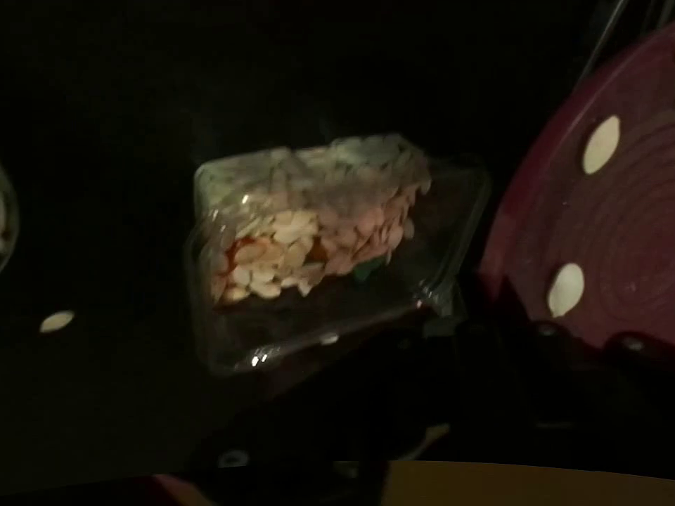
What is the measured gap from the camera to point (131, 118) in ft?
0.84

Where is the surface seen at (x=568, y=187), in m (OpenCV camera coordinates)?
(0.072, -0.020, 0.155)

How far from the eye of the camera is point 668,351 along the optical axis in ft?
0.36

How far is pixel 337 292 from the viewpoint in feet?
1.21

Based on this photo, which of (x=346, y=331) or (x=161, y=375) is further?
(x=161, y=375)

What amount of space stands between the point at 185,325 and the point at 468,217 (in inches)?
8.38

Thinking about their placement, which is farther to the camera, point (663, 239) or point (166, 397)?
point (166, 397)

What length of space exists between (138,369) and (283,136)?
209 millimetres

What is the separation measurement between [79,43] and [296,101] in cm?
10.5

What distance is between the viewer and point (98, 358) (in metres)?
0.36

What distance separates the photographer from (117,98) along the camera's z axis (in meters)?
0.25

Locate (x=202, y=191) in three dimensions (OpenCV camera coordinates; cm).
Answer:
(-7.1, -3.3, 28.3)

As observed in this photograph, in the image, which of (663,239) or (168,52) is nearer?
(663,239)

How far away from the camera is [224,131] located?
28.4 centimetres

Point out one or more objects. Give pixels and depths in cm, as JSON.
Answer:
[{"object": "plate", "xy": [669, 225], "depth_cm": 17.1}]

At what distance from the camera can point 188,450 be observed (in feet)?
1.68

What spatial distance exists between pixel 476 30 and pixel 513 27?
30mm

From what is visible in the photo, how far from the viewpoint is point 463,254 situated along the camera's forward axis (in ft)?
1.12
